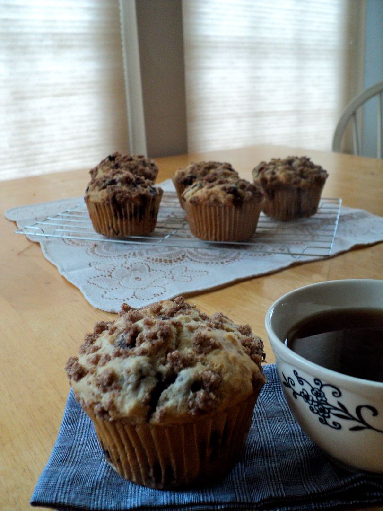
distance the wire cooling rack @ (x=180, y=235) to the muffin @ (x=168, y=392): 0.429 meters
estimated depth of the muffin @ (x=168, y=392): 0.334 meters
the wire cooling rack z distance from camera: 0.756 meters
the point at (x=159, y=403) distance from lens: 0.332 meters
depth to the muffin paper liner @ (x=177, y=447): 0.336 meters
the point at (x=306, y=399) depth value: 0.333 meters
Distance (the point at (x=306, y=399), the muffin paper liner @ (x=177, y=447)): 0.059 meters
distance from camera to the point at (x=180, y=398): 0.332 meters
